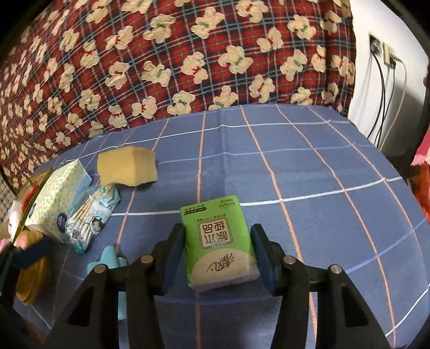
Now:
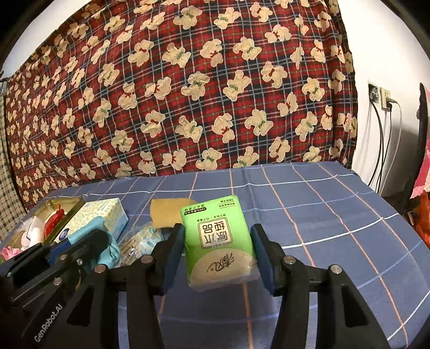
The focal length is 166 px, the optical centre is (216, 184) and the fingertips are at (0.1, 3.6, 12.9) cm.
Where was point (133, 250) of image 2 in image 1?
[84, 214]
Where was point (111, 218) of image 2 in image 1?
[70, 182]
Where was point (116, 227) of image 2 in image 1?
[77, 192]
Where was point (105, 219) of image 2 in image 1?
[64, 185]
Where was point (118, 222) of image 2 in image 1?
[79, 185]
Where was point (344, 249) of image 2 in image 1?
[336, 213]
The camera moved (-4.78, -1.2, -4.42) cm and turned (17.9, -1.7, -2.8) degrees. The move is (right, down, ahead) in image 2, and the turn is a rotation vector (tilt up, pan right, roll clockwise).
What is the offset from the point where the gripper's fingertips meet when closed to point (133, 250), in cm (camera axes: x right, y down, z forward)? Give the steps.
Same point in image 1: (84, 214)
Lens distortion: too large to triangulate
Estimated depth: about 18.3 cm
Right of the camera: about -10.9 cm
Down from the camera: about 8.5 cm
From the fingertips = (right, down, depth) - fingertips = (-10.9, 8.5, 18.3) - (0.1, 3.6, 12.9) = (-11.0, 4.9, 5.4) cm
Between the fingers? no
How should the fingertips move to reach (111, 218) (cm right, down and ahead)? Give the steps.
Same point in image 1: (70, 182)
Lens distortion: too large to triangulate
Estimated depth: about 22.2 cm
Right of the camera: about -17.0 cm
Down from the camera: about 5.3 cm
From the fingertips = (right, down, depth) - fingertips = (-17.0, 5.3, 22.2) - (0.1, 3.6, 12.9) = (-17.1, 1.7, 9.3) cm
Between the fingers? no
